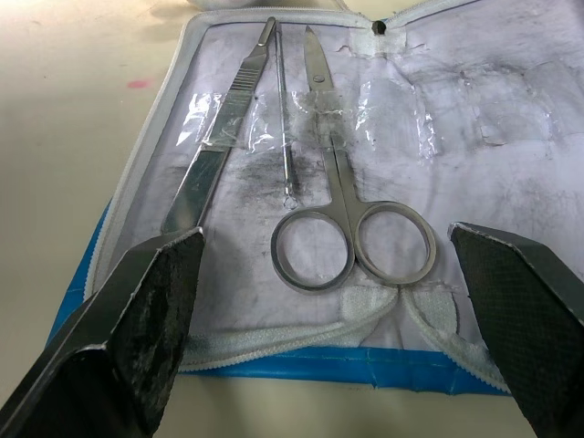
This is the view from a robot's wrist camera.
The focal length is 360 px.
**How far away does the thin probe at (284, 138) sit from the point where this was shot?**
120 mm

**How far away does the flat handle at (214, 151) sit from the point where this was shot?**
120 mm

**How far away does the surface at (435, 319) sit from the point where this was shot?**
87 mm

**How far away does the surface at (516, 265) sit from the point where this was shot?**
71 mm

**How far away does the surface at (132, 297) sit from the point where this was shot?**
61 mm

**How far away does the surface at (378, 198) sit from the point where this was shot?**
111 mm

